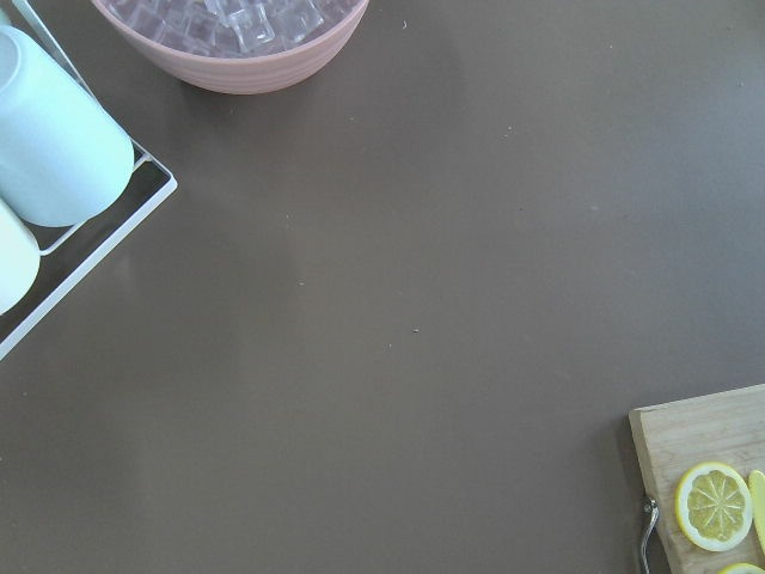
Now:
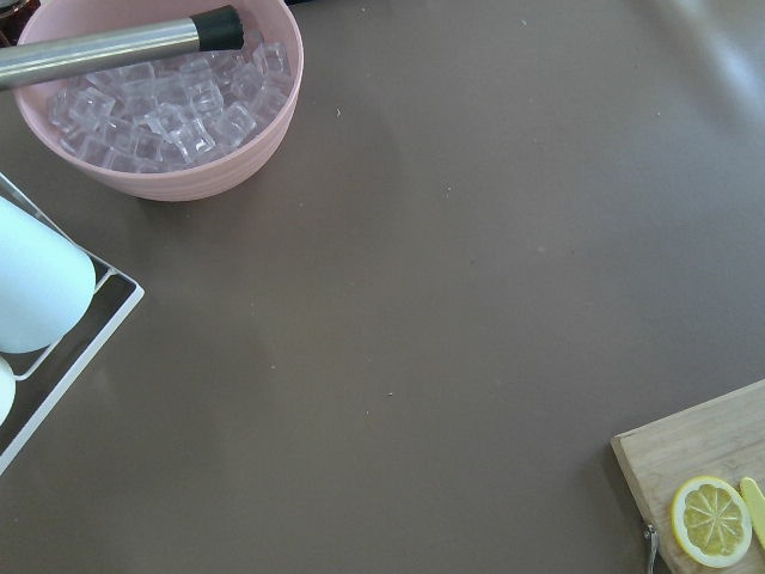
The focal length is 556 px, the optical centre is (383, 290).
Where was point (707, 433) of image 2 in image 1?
[727, 421]
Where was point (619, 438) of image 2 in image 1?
[639, 412]
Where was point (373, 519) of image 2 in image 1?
[380, 450]
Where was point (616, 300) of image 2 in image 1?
[660, 273]
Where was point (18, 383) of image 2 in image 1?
[42, 258]
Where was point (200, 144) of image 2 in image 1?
[259, 33]
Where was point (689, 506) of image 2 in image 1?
[695, 488]
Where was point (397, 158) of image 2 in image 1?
[460, 85]
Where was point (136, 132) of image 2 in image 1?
[191, 9]
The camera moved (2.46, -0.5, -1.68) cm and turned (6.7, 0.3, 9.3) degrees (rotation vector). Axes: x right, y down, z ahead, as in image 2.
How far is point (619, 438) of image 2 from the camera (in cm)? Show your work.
Match in image 1: (639, 412)
Lens distortion: small
Without the rotation = (639, 412) rotated by (-6.7, -0.3, -9.3) degrees = (665, 437)
Parallax in x = 665 - 619 = 46 px
Pixels from centre = 665 - 383 = 282 px
Depth = (focal length × move right - pixels from centre × move ahead) / parallax = (556 × 2.46 - 282 × (-1.68)) / 46 = (1367.76 - (-473.76)) / 46 = 1841.52 / 46 = 40.0 cm
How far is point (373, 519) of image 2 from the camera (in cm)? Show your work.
Match in image 1: (380, 450)
Lens distortion: small
Without the rotation = (380, 450) rotated by (-6.7, -0.3, -9.3) degrees = (409, 521)
Parallax in x = 409 - 373 = 36 px
Pixels from centre = 409 - 383 = 26 px
Depth = (focal length × move right - pixels from centre × move ahead) / parallax = (556 × 2.46 - 26 × (-1.68)) / 36 = (1367.76 - (-43.68)) / 36 = 1411.44 / 36 = 39.2 cm
